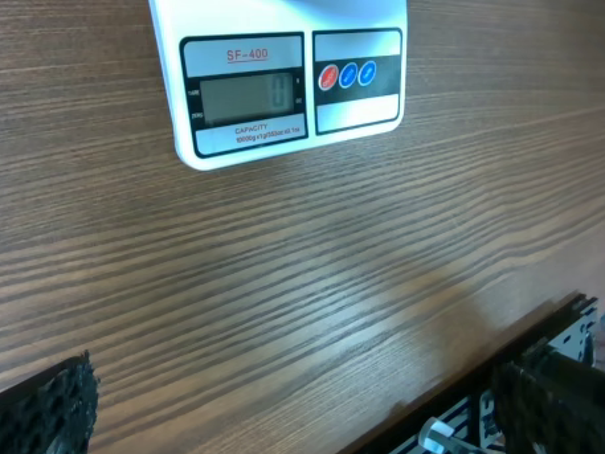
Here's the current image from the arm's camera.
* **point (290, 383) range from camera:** 289 millimeters
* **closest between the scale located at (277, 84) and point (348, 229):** the scale located at (277, 84)
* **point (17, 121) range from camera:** 180 millimeters
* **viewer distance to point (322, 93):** 240 millimeters
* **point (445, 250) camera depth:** 354 millimeters
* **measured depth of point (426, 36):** 299 millimeters
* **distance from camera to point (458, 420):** 391 millimeters
